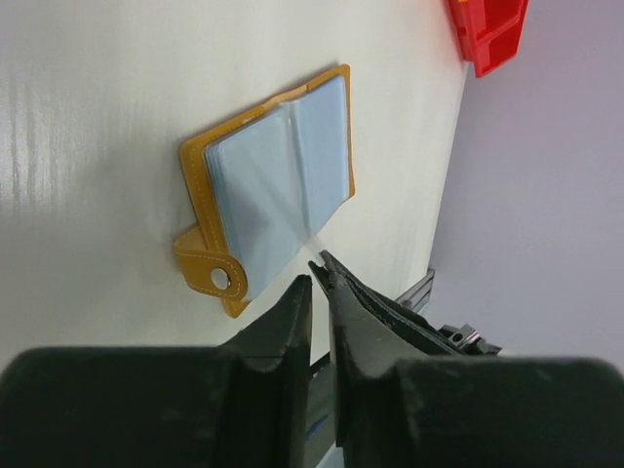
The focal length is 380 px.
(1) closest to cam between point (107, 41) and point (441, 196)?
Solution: Point (107, 41)
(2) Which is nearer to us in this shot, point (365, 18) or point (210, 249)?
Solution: Point (210, 249)
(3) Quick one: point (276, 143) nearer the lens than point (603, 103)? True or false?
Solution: True
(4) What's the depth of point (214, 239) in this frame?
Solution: 18.2 cm
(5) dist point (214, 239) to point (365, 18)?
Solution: 21.3 cm
